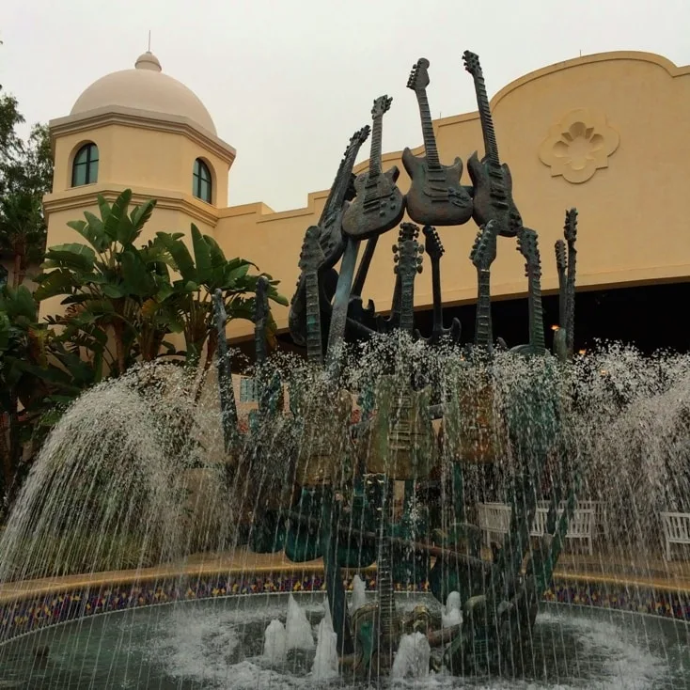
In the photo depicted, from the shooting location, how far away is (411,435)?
15.7 ft

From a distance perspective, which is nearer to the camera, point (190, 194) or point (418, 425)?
point (418, 425)

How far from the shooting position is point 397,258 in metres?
5.35

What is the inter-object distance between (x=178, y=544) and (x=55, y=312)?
650 centimetres

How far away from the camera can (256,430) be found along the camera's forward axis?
5.51 meters

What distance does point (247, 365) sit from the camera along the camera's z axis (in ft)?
60.0

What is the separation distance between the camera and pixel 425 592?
779cm

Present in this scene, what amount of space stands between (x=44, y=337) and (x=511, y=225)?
419 inches

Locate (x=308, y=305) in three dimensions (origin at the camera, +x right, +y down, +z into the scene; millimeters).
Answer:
(-268, -295, 5375)

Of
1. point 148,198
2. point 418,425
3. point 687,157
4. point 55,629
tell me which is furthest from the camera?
point 148,198

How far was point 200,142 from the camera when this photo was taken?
1719 cm

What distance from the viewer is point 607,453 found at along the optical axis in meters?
10.7

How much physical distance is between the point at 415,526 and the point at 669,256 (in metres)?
9.22

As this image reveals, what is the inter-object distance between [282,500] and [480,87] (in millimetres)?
3623

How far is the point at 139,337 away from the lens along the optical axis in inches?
539

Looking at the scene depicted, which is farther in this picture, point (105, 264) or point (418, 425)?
point (105, 264)

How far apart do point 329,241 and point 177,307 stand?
851 centimetres

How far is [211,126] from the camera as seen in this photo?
18375 mm

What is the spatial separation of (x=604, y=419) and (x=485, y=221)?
4598 millimetres

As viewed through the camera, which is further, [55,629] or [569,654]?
[55,629]

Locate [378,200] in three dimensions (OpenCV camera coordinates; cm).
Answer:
(25, -109, 548)

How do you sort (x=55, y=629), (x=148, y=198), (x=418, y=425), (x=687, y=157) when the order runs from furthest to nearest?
(x=148, y=198), (x=687, y=157), (x=55, y=629), (x=418, y=425)

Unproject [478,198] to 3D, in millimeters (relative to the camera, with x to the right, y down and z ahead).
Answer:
(1042, -1137, 5656)
